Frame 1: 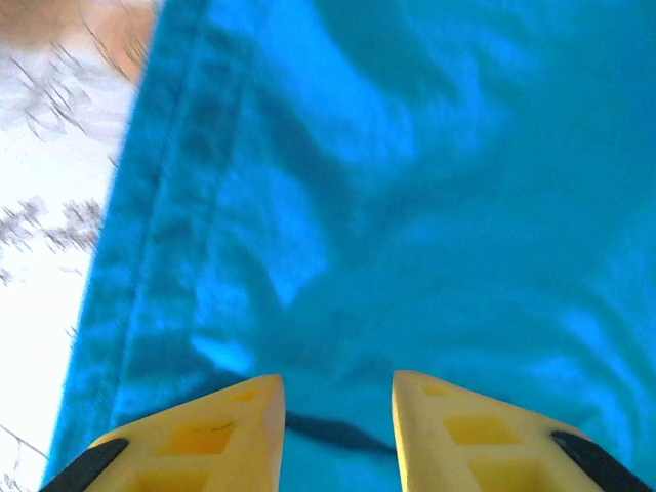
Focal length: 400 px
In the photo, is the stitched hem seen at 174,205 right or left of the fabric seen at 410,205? Left.
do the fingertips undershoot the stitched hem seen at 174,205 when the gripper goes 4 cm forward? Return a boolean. True
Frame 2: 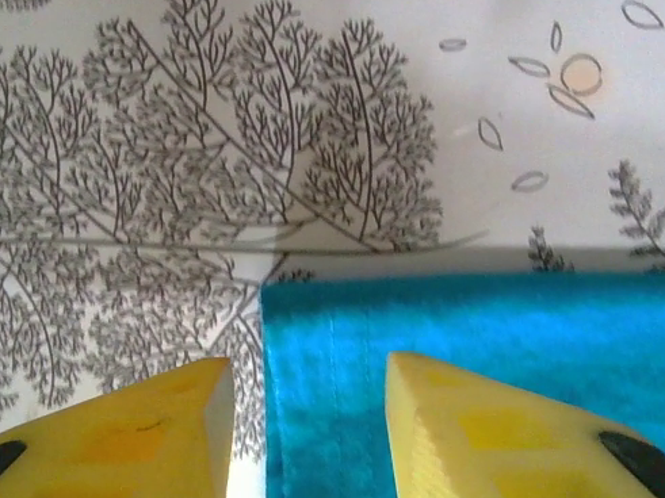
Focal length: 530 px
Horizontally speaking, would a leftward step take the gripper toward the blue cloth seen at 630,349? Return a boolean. False
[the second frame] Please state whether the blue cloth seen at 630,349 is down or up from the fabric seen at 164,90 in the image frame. Down.
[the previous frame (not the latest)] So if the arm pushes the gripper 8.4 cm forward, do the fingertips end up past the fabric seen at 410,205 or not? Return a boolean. False
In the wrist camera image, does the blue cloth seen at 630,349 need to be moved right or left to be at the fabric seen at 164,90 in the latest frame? Left.
